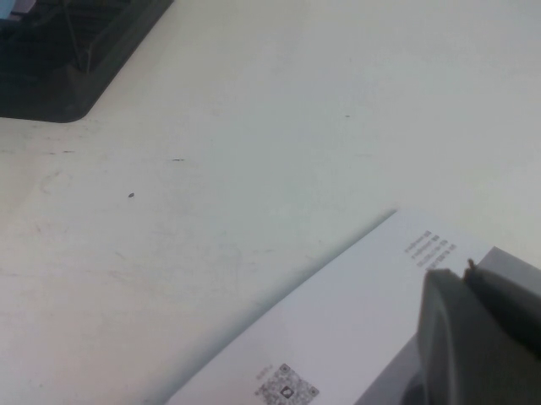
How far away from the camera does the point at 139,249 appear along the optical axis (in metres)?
0.298

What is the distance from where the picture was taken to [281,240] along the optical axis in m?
0.305

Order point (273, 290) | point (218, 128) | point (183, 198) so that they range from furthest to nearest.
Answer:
point (218, 128) > point (183, 198) > point (273, 290)

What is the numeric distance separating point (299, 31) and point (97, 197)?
1.017ft

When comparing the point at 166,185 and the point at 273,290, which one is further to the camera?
the point at 166,185

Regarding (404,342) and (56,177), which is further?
(56,177)

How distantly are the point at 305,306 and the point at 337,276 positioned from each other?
28 mm

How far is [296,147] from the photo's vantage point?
379 mm

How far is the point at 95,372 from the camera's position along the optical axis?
0.239 metres

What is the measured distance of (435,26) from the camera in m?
0.550

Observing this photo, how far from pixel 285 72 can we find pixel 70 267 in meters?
0.274

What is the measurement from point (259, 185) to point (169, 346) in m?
0.133

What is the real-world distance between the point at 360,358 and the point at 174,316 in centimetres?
9.5

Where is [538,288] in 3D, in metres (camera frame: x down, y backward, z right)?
(0.043, -0.276, 0.147)

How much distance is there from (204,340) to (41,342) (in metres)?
0.079

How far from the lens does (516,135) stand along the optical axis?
392 millimetres

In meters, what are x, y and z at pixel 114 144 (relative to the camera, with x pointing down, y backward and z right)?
(-0.047, -0.379, -0.110)

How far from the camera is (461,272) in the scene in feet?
0.934

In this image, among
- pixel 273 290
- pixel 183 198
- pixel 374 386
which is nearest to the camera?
pixel 374 386

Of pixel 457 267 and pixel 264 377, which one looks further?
pixel 457 267

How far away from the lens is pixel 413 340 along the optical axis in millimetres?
250

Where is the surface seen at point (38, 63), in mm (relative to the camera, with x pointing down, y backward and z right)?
(-110, -390, -171)

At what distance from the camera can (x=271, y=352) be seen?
24.5 centimetres
